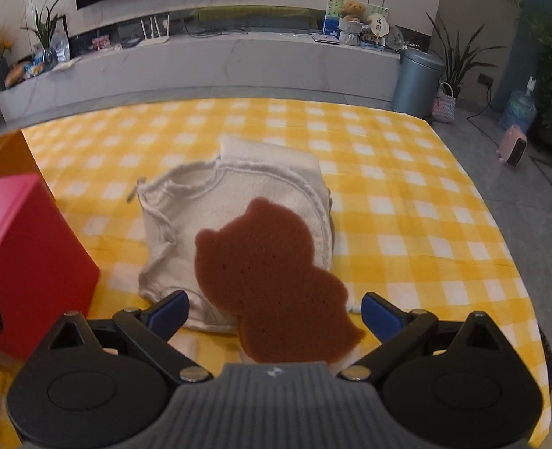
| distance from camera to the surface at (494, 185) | 41in |
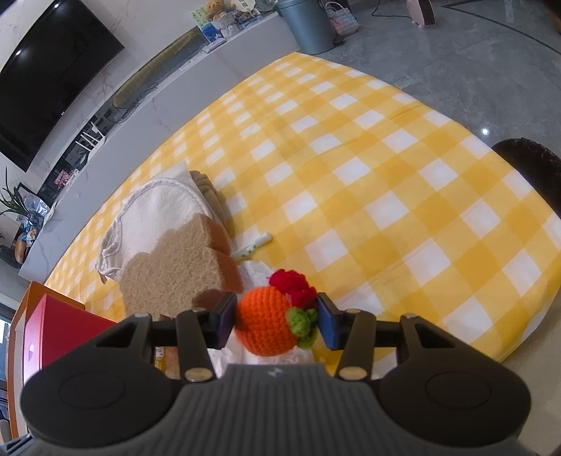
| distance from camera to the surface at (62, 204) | 57in |
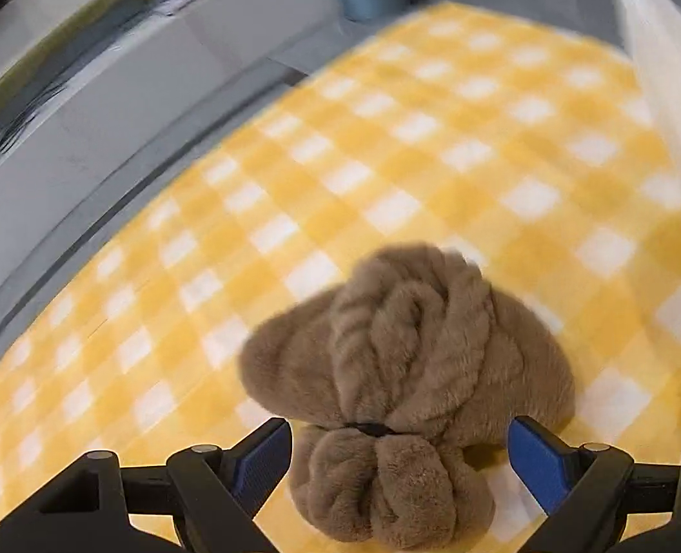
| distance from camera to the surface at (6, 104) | 51in |
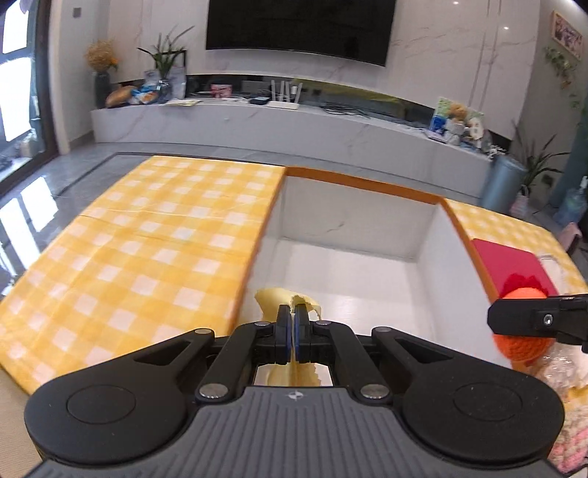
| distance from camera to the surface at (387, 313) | 12in |
